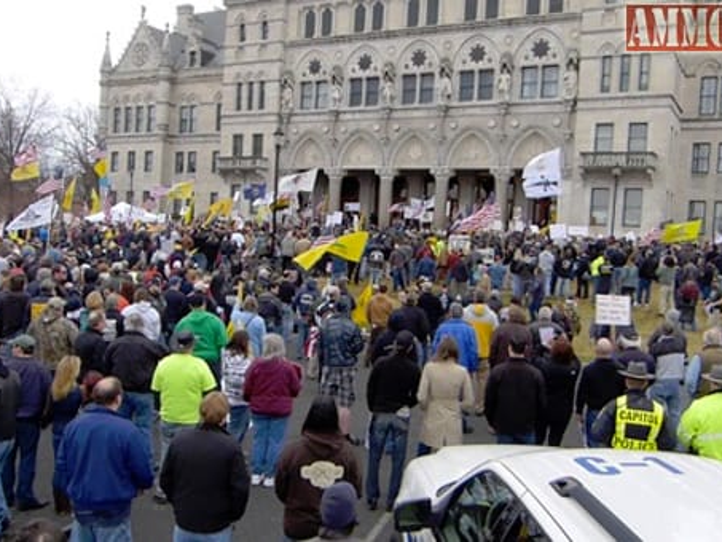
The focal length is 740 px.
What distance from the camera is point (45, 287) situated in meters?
11.8

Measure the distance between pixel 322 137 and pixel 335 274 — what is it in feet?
110

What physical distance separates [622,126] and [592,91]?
284 centimetres

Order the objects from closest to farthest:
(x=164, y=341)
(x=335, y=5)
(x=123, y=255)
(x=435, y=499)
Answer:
1. (x=435, y=499)
2. (x=164, y=341)
3. (x=123, y=255)
4. (x=335, y=5)

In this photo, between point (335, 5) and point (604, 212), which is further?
point (335, 5)

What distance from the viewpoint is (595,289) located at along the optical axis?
74.9ft

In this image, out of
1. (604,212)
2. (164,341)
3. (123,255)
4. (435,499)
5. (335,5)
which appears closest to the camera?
(435,499)

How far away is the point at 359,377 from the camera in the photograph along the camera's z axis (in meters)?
14.9

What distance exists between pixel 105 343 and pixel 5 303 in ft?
9.78

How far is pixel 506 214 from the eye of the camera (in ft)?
159

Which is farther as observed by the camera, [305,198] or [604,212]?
[305,198]

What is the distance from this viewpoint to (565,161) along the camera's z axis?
4566cm

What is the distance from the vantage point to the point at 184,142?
67.0 meters

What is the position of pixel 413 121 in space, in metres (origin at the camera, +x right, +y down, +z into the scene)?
(3.63, -10.29, 51.04)

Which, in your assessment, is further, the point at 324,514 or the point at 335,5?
the point at 335,5

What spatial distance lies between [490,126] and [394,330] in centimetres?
3939

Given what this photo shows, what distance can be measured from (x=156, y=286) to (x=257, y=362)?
6.08m

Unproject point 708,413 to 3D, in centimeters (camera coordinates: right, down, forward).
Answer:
(333, 137, 710)

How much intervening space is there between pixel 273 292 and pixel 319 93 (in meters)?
41.9

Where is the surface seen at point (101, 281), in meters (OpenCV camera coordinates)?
(-4.90, 0.20, 13.87)

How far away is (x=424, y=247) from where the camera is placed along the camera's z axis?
2390 centimetres

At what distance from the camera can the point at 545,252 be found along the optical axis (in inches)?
912

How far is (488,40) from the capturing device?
48.5m
